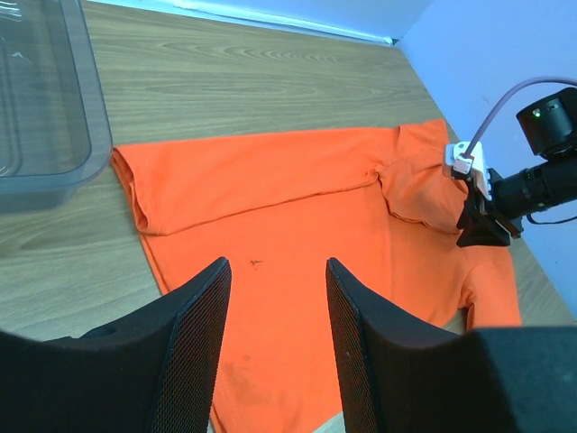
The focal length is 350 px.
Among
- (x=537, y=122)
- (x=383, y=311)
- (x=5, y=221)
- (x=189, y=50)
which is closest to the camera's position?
(x=383, y=311)

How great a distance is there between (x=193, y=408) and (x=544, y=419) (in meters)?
0.085

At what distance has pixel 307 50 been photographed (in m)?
0.632

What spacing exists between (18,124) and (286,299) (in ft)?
1.020

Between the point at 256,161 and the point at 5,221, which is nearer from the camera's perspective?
the point at 5,221

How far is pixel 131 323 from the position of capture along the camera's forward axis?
79mm

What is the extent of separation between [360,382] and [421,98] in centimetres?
80.8

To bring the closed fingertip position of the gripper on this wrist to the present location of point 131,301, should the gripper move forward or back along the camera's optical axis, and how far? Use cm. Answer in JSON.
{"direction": "forward", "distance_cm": 15.9}

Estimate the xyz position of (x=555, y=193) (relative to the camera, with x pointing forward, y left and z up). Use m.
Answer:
(0.423, -0.321, 0.034)

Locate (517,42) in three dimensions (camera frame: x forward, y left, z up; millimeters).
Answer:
(693, -449, 355)

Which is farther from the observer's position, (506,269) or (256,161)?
(506,269)

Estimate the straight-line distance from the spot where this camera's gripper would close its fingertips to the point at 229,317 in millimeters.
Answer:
217

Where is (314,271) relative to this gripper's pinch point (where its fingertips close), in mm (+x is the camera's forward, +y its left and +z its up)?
(269, -33, -44)

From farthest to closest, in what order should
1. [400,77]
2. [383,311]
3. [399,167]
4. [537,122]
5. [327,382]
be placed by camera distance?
1. [400,77]
2. [399,167]
3. [537,122]
4. [327,382]
5. [383,311]

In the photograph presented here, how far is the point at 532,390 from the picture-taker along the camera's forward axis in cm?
3.0

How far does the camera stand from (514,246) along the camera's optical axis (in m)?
0.682

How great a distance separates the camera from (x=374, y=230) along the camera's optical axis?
19.76 inches

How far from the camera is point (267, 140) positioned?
1.545 feet

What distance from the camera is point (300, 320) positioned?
381 millimetres

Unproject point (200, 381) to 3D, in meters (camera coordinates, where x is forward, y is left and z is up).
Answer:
(0.099, 0.026, -0.045)

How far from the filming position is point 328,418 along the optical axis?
0.348 m

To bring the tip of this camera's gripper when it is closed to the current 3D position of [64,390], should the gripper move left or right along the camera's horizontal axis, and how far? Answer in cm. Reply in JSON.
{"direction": "left", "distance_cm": 2.4}

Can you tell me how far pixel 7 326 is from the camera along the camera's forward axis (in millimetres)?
260

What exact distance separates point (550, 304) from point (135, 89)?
0.776 metres

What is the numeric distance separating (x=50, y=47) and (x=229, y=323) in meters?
0.353

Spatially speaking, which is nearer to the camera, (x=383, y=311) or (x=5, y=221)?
(x=383, y=311)
